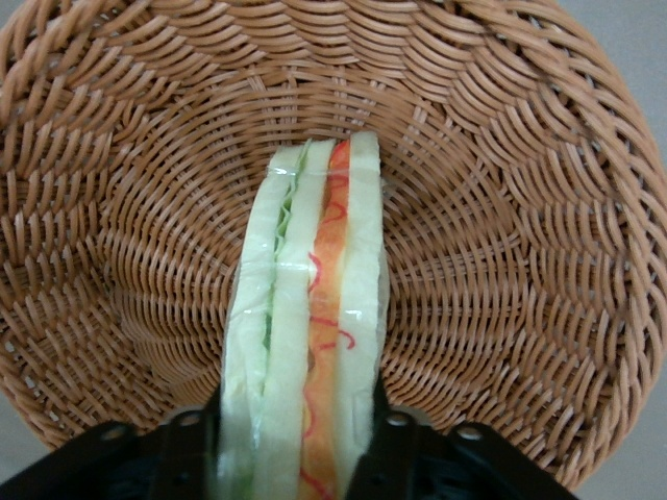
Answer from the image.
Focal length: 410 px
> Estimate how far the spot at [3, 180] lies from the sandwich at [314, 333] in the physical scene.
Around 148 mm
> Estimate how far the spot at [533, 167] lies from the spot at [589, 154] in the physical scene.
Around 26 mm
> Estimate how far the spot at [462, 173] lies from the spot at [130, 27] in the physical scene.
Around 141 mm
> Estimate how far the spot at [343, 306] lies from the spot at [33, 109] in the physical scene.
Around 140 mm
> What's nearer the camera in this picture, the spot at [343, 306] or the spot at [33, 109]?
The spot at [343, 306]
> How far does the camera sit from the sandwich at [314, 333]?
Around 123 mm
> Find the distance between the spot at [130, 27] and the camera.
Around 143 mm
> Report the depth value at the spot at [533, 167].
Around 159 mm
